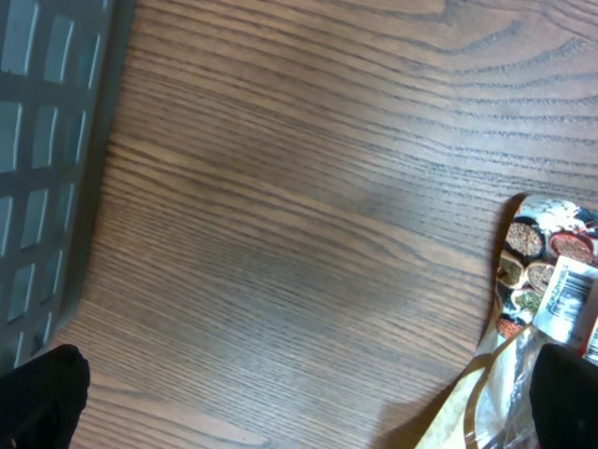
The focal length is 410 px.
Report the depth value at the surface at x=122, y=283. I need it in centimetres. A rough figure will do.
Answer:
26
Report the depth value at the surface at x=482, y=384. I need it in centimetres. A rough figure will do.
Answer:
24
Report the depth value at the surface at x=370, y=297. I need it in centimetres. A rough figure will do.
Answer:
24
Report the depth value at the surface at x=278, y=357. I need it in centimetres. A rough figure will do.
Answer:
26
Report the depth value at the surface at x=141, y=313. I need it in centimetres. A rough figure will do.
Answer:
26
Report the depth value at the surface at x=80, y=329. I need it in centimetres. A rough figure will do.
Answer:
27
